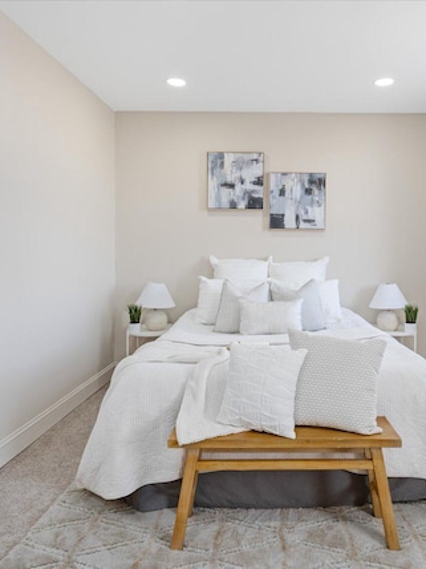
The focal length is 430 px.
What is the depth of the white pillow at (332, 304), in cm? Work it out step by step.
Edge pixels: (329, 279), (333, 323)
Physical size ~ 34.4 cm
Size in the image = sqrt((333 - 329)**2 + (323 - 279)**2) = 44 px
Depth = focal length * physical size / size in the image = 430 * 34.4 / 44 = 336.2 cm
